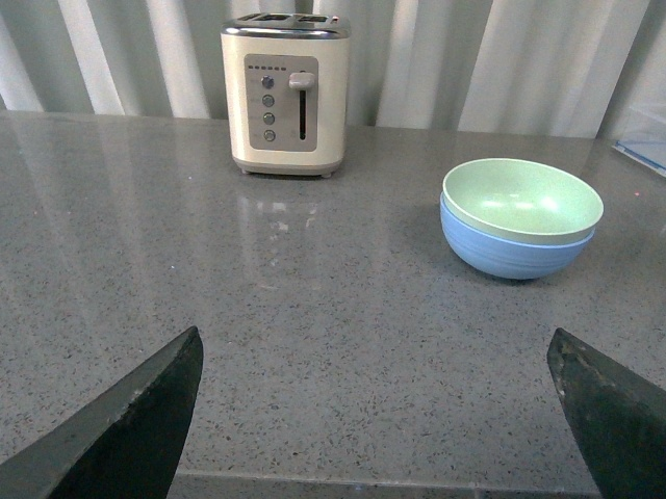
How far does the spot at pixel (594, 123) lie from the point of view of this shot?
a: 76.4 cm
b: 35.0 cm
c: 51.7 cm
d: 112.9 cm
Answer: a: 76.4 cm
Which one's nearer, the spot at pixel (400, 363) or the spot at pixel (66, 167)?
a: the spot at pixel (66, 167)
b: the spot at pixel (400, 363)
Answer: b: the spot at pixel (400, 363)
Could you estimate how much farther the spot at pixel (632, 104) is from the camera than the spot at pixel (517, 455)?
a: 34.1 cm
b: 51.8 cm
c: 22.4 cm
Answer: b: 51.8 cm
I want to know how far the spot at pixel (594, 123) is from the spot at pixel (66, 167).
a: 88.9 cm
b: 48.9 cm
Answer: a: 88.9 cm
